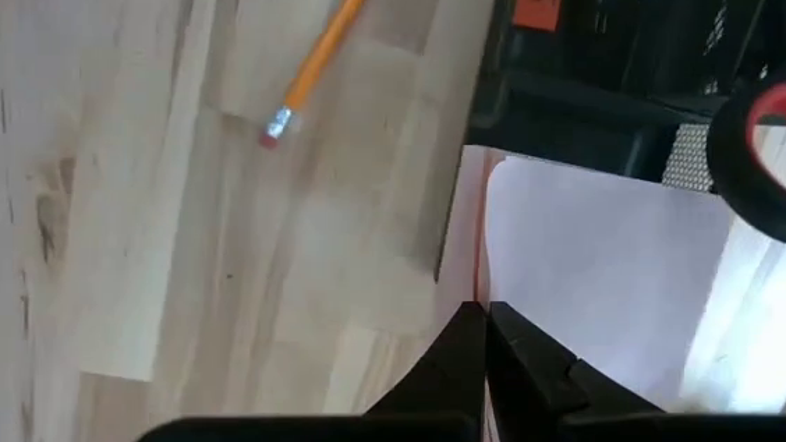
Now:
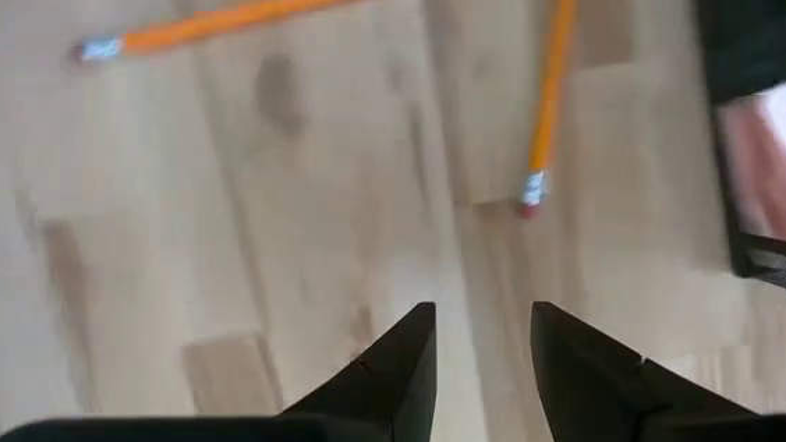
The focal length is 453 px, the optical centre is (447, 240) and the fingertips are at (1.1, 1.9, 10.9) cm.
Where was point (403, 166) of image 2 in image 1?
[161, 41]
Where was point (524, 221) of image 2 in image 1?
[262, 148]
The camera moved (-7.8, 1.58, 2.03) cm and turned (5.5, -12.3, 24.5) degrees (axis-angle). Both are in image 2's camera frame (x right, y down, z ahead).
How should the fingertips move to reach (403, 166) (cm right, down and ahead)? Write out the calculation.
Same point in image 1: (161, 41)
Lens distortion: small
With the camera's turn undone = (161, 41) rotated by (-5.5, 12.3, -24.5) degrees = (246, 207)
Parallax in x = 246 - 403 = -157 px
Pixels from centre = 246 - 447 = -201 px
Depth = (focal length · move right - pixels from centre · move ahead) / parallax = (453 · (-7.8) - (-201) · 2.03) / (-157) = (-3533.4 - (-408.03)) / (-157) = -3125.37 / (-157) = 19.9 cm
Right of the camera = (x - centre x) · depth / focal length = (403 - 447) · 19.9 / 453 = -1.9 cm
Down from the camera = (y - centre y) · depth / focal length = (166 - 240) · 19.9 / 453 = -3.3 cm
Offset = (right, down, depth) - fingertips = (-1.9, -3.3, 19.9) - (1.1, 1.9, 10.9) = (-3.0, -5.2, 9.0) cm
Between the fingers? no
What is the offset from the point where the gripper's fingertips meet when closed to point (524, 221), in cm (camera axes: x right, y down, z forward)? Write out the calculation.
Same point in image 1: (262, 148)
Lens distortion: small
With the camera's turn undone = (262, 148) rotated by (-5.5, 12.3, -24.5) degrees = (355, 255)
Parallax in x = 355 - 524 = -169 px
Pixels from centre = 355 - 447 = -92 px
Depth = (focal length · move right - pixels from centre · move ahead) / parallax = (453 · (-7.8) - (-92) · 2.03) / (-169) = (-3533.4 - (-186.76)) / (-169) = -3346.64 / (-169) = 19.8 cm
Right of the camera = (x - centre x) · depth / focal length = (524 - 447) · 19.8 / 453 = 3.4 cm
Down from the camera = (y - centre y) · depth / focal length = (221 - 240) · 19.8 / 453 = -0.8 cm
Offset = (right, down, depth) - fingertips = (3.4, -0.8, 19.8) - (1.1, 1.9, 10.9) = (2.3, -2.7, 8.9) cm
Between the fingers? no
